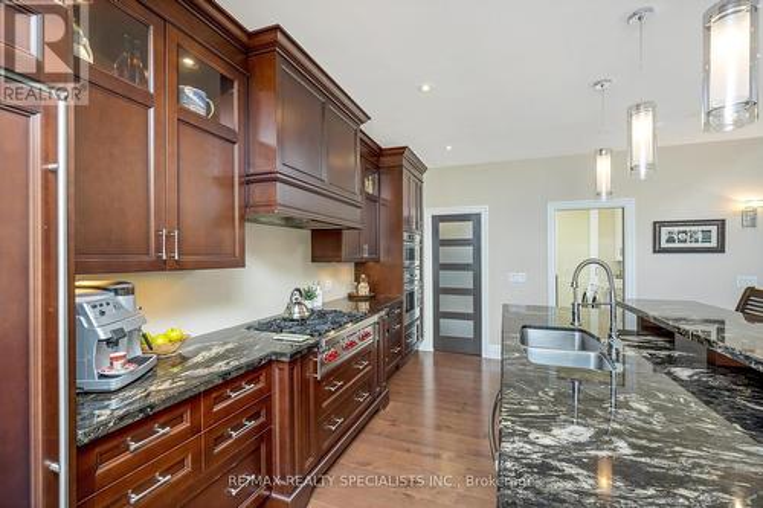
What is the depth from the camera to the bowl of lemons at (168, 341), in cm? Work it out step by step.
Edges: (144, 342), (188, 336)
Real size parallel to the image plane ≈ 21.7 cm
Apparent size = √((188 − 144)² + (342 − 336)²) = 44 px
Focal length ≈ 350 px
Distance = focal length × real size ÷ apparent size = 350 × 21.7 ÷ 44 = 172.6 cm
